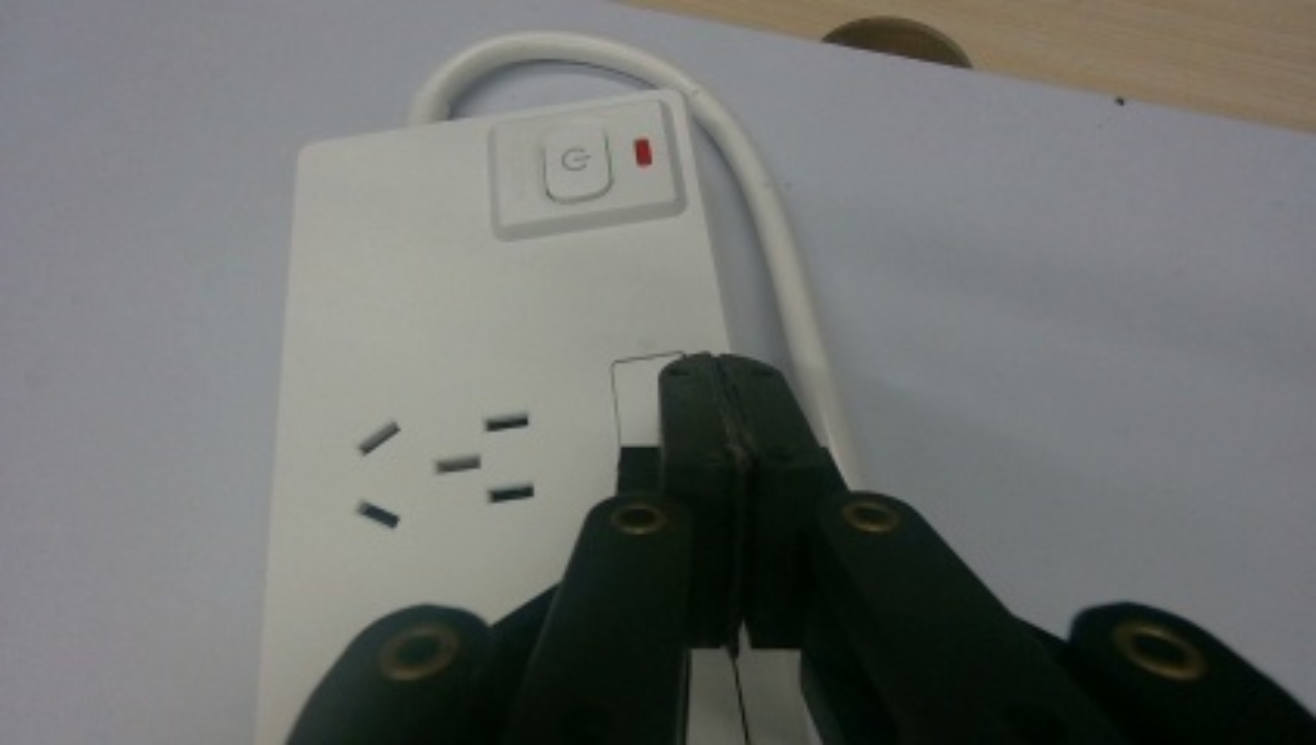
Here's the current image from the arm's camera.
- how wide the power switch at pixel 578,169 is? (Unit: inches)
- Something like 0.5 inches.
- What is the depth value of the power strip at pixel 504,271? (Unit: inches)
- The power strip at pixel 504,271 sits about 5.2 inches away.
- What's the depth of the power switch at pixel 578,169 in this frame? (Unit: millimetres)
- I'd say 136 millimetres.
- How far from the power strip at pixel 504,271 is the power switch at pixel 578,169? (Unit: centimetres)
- ~2.6 centimetres
